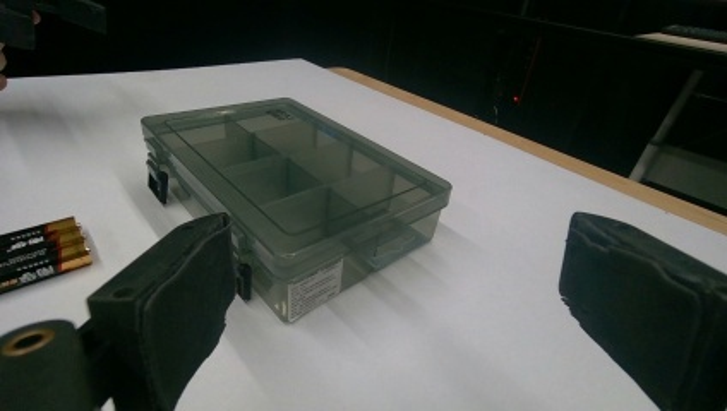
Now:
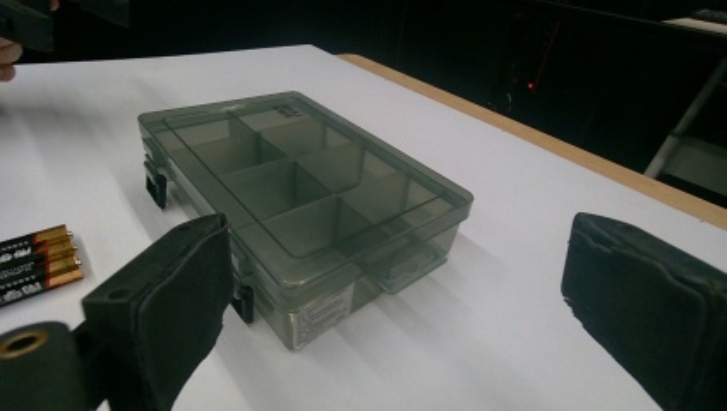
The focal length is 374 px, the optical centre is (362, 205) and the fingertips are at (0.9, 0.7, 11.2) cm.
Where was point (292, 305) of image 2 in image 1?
[286, 275]
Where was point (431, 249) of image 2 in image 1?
[413, 231]
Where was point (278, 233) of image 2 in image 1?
[274, 215]
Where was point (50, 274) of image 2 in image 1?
[62, 259]
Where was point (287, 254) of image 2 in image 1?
[282, 231]
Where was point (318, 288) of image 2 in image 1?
[310, 260]
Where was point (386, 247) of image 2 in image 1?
[371, 228]
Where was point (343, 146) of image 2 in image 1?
[332, 145]
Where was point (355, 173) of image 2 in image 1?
[344, 168]
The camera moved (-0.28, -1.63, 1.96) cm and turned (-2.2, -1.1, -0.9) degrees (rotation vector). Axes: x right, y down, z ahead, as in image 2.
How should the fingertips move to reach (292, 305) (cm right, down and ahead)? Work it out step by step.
Same point in image 1: (286, 275)
Lens distortion: small
Without the rotation = (286, 275) rotated by (2.2, 1.1, 0.9) degrees = (293, 259)
Shift in y = 259 - 305 = -46 px
Pixels from centre = 259 - 205 = 54 px
Depth = (focal length × move down - pixels from centre × move ahead) / shift = (374 × (-1.63) - 54 × 1.96) / (-46) = (-609.62 - 105.84) / (-46) = -715.46 / (-46) = 15.6 cm
Right of the camera = (x - centre x) × depth / focal length = (292 - 362) × 15.6 / 374 = -2.9 cm
Down from the camera = (y - centre y) × depth / focal length = (305 - 205) × 15.6 / 374 = 4.2 cm
From the fingertips = (right, down, depth) - fingertips = (-2.9, 4.2, 15.6) - (0.9, 0.7, 11.2) = (-3.8, 3.5, 4.4) cm
Between the fingers? no
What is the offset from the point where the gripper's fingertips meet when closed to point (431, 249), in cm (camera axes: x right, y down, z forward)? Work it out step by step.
Same point in image 1: (413, 231)
Lens distortion: small
Without the rotation = (413, 231) rotated by (2.2, 1.1, 0.9) degrees = (420, 218)
Shift in y = 218 - 249 = -31 px
Pixels from centre = 218 - 205 = 13 px
Depth = (focal length × move down - pixels from centre × move ahead) / shift = (374 × (-1.63) - 13 × 1.96) / (-31) = (-609.62 - 25.48) / (-31) = -635.1 / (-31) = 20.5 cm
Right of the camera = (x - centre x) × depth / focal length = (431 - 362) × 20.5 / 374 = 3.8 cm
Down from the camera = (y - centre y) × depth / focal length = (249 - 205) × 20.5 / 374 = 2.4 cm
From the fingertips = (right, down, depth) - fingertips = (3.8, 2.4, 20.5) - (0.9, 0.7, 11.2) = (2.9, 1.7, 9.3) cm
Between the fingers? no
